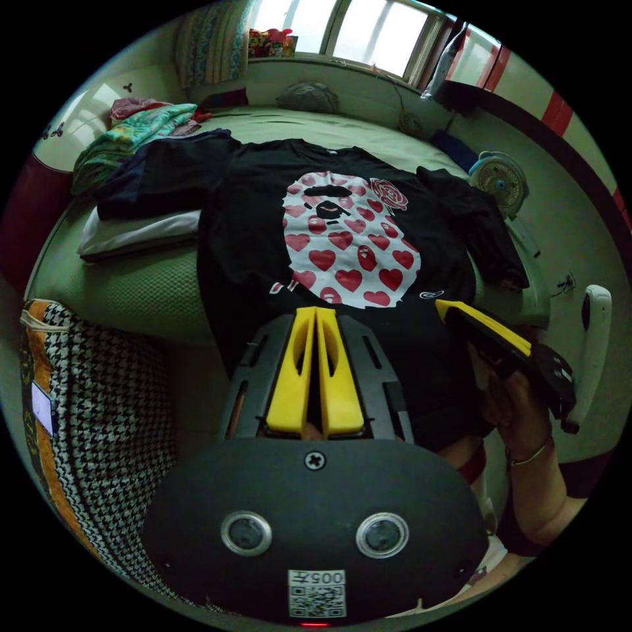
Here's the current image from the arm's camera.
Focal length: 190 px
How much depth separates point [358, 422] from point [426, 258]? I need it in metres. Tell me briefly.
0.222 m more distance.

Guess how far point [295, 219] is from the lens. I need it in metres. Tell me briefly.
About 0.277 m.

How far does point [263, 170] lie from the point of view of this shot? I need it in metres. Answer in a sentence.
It's roughly 0.299 m from the lens.

distance from point [358, 422] to point [263, 170]? I need it in metres. Answer in a sentence.
It comes to 0.442 m.

What's the camera's distance to point [411, 245]? I need it in metres. Tell me briefly.
0.292 m from the camera.

Camera-to-point [411, 261] range? I need it in metres. Answer in a sentence.
Point [411, 261] sits about 0.276 m away.

Could you estimate how far point [313, 275] is from the camera? I need it in metres. Answer in a sentence.
I'd estimate 0.251 m.

